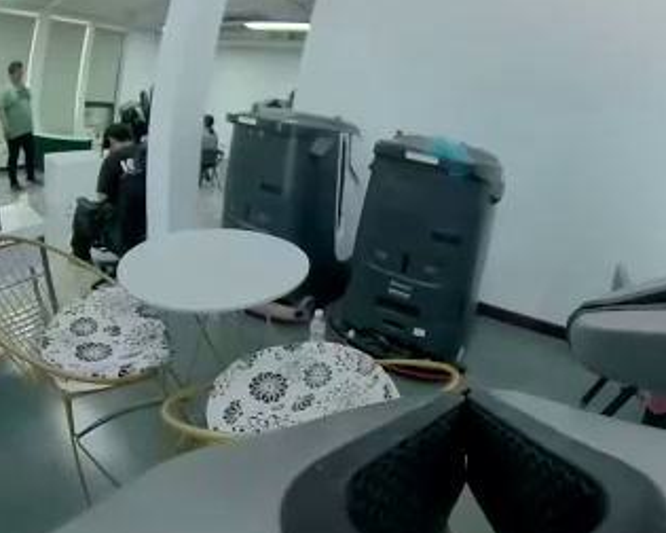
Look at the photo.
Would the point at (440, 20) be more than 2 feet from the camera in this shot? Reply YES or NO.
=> YES
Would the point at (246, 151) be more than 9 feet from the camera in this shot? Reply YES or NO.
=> NO
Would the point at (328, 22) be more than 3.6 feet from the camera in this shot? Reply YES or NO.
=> YES
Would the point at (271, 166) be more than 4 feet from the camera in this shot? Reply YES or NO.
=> YES
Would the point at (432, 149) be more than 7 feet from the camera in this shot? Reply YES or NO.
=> NO
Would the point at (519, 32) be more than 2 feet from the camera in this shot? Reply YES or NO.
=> YES
